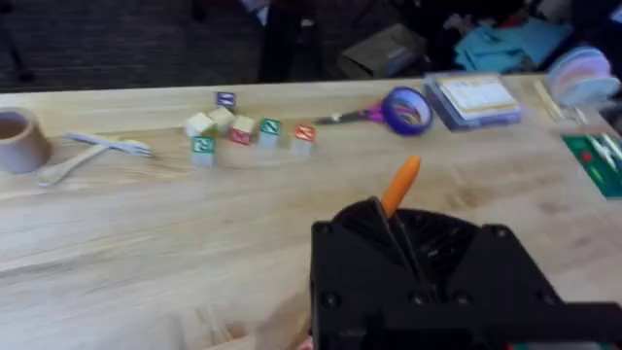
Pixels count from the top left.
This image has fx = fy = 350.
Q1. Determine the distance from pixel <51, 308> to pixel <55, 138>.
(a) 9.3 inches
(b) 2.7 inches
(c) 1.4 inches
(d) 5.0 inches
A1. (a)

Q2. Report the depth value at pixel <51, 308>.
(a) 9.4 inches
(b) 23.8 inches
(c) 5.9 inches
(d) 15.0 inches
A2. (d)

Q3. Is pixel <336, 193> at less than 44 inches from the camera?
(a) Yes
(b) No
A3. (a)

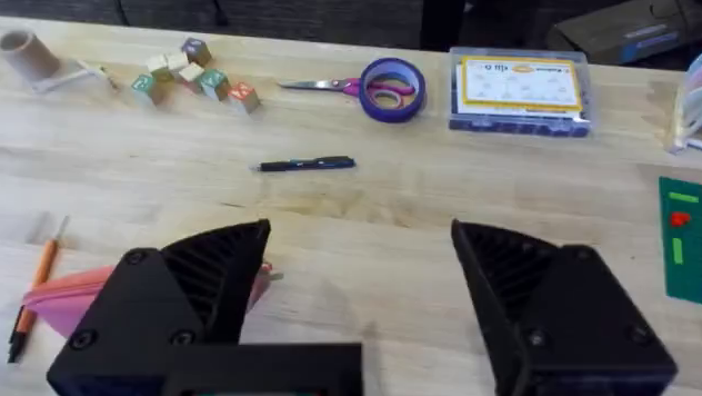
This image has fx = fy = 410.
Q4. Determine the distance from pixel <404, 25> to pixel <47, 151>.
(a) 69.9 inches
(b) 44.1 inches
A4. (a)

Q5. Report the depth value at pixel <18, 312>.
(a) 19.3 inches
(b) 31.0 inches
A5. (a)

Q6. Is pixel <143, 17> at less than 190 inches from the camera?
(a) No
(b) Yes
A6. (b)

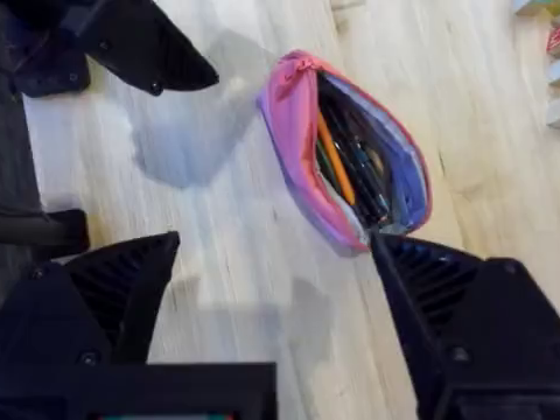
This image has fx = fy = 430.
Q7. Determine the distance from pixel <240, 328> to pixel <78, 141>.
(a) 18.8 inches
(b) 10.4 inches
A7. (b)

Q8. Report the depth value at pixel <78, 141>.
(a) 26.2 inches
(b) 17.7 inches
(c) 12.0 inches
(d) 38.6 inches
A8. (b)

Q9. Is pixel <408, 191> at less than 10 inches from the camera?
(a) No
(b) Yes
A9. (a)

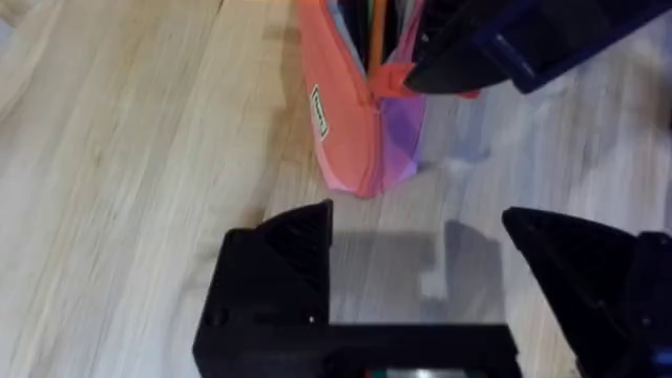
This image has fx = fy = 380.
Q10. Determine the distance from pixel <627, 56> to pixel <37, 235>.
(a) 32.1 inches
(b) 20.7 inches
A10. (b)

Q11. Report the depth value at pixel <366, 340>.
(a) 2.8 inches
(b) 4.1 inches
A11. (b)

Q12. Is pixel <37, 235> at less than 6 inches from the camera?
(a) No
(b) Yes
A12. (a)

